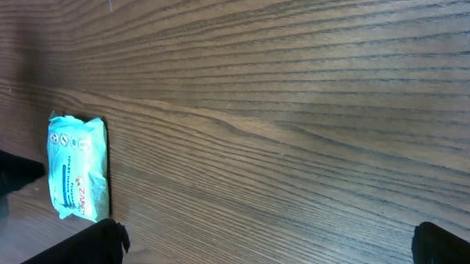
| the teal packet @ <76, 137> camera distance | 12 inches. |
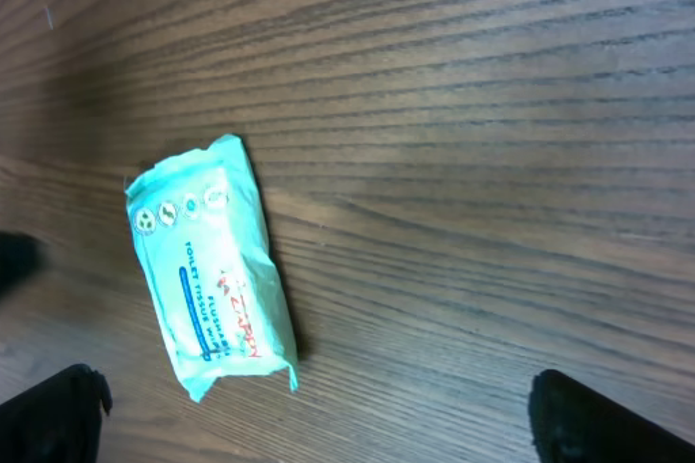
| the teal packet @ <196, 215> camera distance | 8 inches. |
